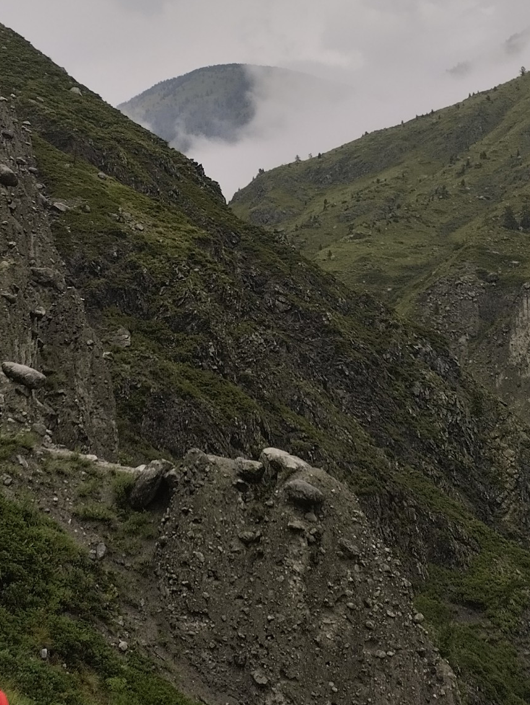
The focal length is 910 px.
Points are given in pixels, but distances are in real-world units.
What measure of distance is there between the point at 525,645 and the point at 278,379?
23244 millimetres

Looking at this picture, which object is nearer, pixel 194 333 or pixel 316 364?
pixel 194 333

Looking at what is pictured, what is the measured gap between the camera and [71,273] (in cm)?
6155

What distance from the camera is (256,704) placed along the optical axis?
21982mm

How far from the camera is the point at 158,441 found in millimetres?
49834

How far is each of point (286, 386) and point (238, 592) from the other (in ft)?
145

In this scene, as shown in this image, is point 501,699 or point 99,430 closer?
point 99,430

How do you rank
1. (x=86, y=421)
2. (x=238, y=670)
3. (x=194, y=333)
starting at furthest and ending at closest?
(x=194, y=333) > (x=86, y=421) > (x=238, y=670)

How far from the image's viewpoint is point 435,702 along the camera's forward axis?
23187 mm

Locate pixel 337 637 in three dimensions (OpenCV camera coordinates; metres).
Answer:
(1.67, 6.74, 22.79)

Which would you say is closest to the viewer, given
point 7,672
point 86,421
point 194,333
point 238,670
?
point 7,672

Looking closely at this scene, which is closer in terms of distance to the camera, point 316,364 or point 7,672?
point 7,672

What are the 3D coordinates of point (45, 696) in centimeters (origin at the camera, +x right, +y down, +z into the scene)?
(-429, 661, 1817)

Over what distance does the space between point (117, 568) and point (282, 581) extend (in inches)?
166

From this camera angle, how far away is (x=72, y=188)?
74425 mm

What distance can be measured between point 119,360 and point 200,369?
7098 millimetres

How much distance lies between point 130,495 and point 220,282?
47505 millimetres

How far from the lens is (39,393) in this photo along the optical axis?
36719 millimetres

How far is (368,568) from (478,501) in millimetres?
58320

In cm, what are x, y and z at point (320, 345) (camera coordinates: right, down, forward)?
(468, -73, 8012)

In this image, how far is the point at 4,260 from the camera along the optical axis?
42740 mm

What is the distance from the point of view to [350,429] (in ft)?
232

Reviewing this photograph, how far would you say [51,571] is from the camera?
21.9 meters
